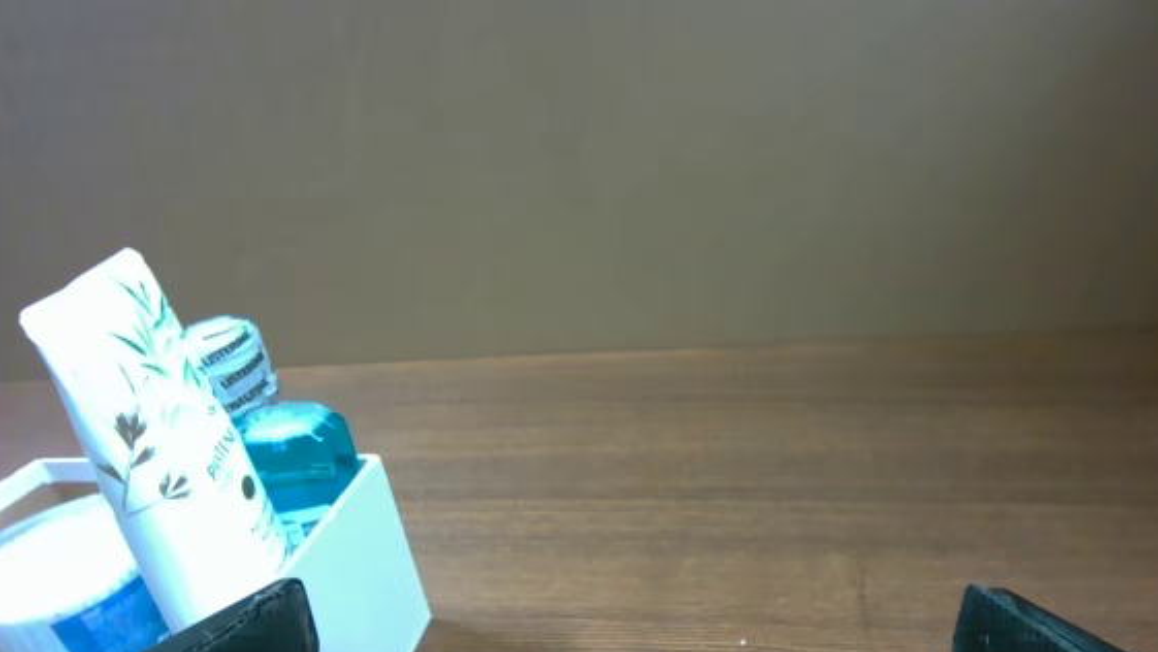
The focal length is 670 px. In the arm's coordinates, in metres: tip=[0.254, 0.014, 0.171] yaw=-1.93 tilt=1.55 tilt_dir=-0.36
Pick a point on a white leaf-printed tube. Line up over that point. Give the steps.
White leaf-printed tube: pixel (184, 492)
Where the gripper would land: below the image
Offset right in the image ≈ -0.152 m
Offset up in the image ≈ 0.100 m
Image right, in the arm's axes = (cos(yaw), sin(yaw)) = (cos(-1.93), sin(-1.93)) = (-0.352, -0.936)
Image up, in the arm's axes = (-sin(yaw), cos(yaw)) = (0.936, -0.352)
Move = offset right × image right + offset up × image up = -0.152 × (-0.352, -0.936) + 0.100 × (0.936, -0.352) = (0.147, 0.107) m
New position = tip + move = (0.254, 0.014) + (0.147, 0.107) = (0.401, 0.121) m
Length of the move = √(0.147² + 0.107²) = 0.182 m
Lined up to begin with (within 0.02 m)? 0.182 ≥ 0.02, so no
